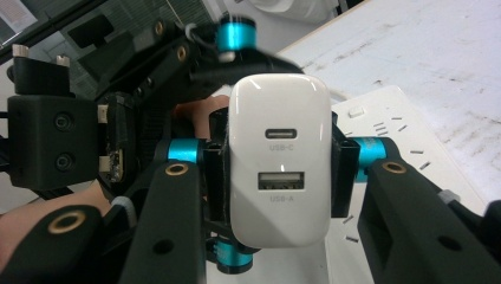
Query: To approach the power strip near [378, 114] from the side away from the white UGREEN charger, do I come in from the right or left, in the camera view?
Result: Right
Query: From the camera's view, which side of the power strip should I push, left or right, to slide it toward the white UGREEN charger?
Result: Right
Query: In a depth map from this camera where larger values mean farther, would the power strip have a larger value than the white UGREEN charger?
Result: Yes
Query: Would it be correct to say the white UGREEN charger sits farther from the lens than the power strip?
Result: No
